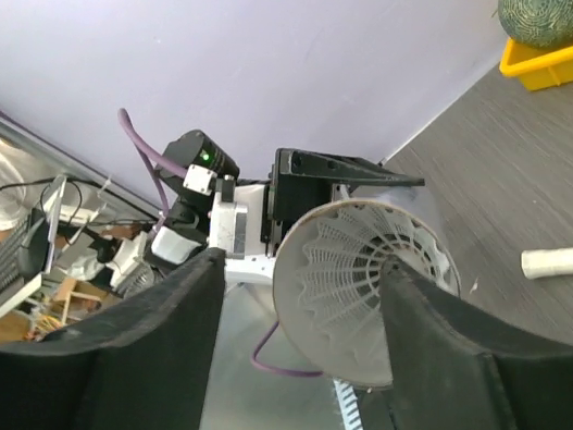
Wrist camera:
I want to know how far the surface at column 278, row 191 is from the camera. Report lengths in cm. 35.2 centimetres
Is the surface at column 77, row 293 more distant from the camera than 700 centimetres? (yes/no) No
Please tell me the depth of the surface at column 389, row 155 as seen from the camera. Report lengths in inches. 33.4 inches
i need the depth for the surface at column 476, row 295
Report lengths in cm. 49.3 centimetres
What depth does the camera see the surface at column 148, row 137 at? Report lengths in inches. 30.5 inches
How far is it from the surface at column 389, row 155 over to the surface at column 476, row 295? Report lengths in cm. 41.6 centimetres
